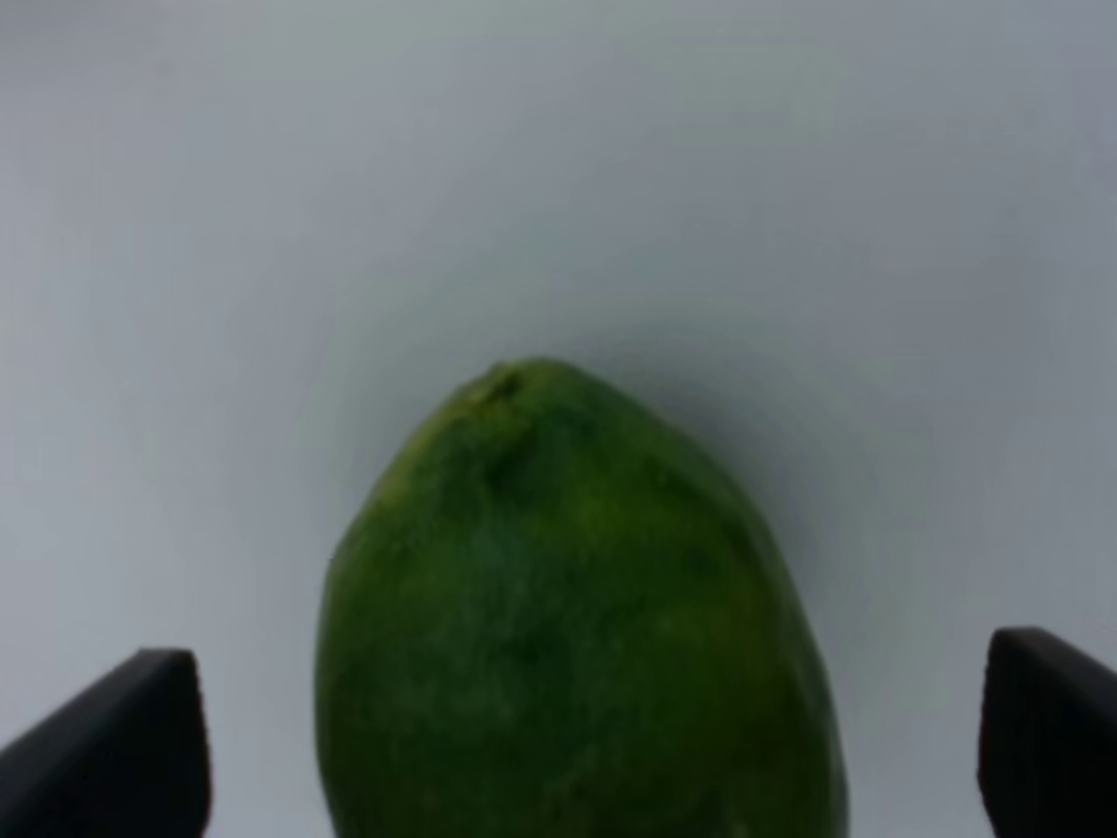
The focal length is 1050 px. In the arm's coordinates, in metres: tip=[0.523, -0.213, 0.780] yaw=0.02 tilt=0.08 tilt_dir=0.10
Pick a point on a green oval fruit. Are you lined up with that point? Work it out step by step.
Green oval fruit: pixel (576, 611)
Spot straight below the gripper: (598, 695)
Gap right in the picture ~ -0.004 m
Gap up in the picture ~ 0.018 m
Picture right, in the arm's axes = (cos(yaw), sin(yaw)) = (cos(0.02), sin(0.02)) = (1.000, 0.020)
Picture up, in the arm's axes = (-sin(yaw), cos(yaw)) = (-0.020, 1.000)
Move = gap right * picture right + gap up * picture up = -0.004 * (1.000, 0.020) + 0.018 * (-0.020, 1.000) = (-0.004, 0.018) m
New position = tip + move = (0.523, -0.213) + (-0.004, 0.018) = (0.519, -0.195) m
Length of the move = sqrt((-0.004)**2 + 0.018**2) = 0.018 m
Lined up (within 0.02 m)? 0.018 < 0.02, so yes
